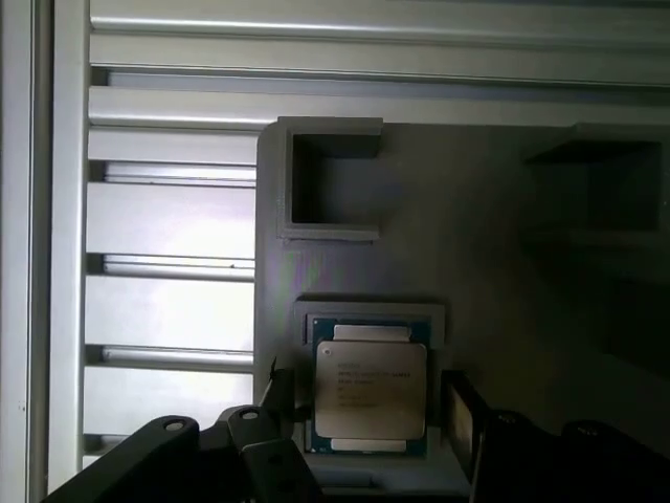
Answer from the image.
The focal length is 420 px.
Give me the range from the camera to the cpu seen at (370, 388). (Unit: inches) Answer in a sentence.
The camera sees the cpu seen at (370, 388) at a depth of 6in.
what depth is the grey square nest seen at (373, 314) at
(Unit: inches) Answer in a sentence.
The z-distance from the camera to the grey square nest seen at (373, 314) is 6in.
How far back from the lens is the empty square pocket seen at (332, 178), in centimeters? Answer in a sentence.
The camera sees the empty square pocket seen at (332, 178) at a depth of 17cm.
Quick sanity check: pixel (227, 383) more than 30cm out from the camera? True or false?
False.
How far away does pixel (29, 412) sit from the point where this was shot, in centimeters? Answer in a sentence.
Measured from the camera, pixel (29, 412) is 18cm away.
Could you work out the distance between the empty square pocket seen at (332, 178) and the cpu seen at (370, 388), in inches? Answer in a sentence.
As the crow flies, the empty square pocket seen at (332, 178) to the cpu seen at (370, 388) is 3in.
